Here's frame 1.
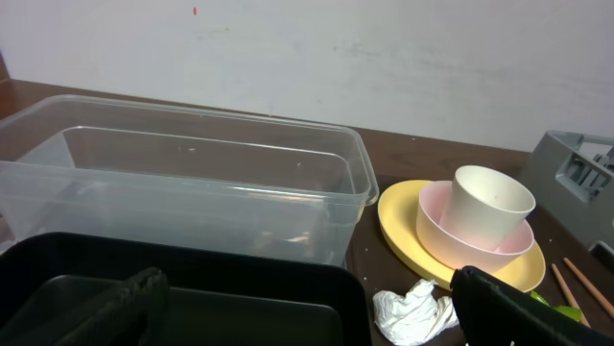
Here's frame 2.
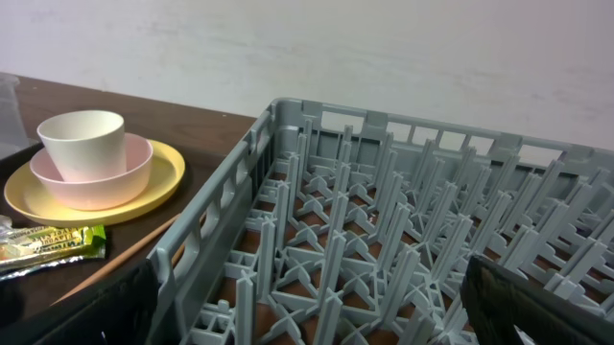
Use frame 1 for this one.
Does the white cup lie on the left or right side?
right

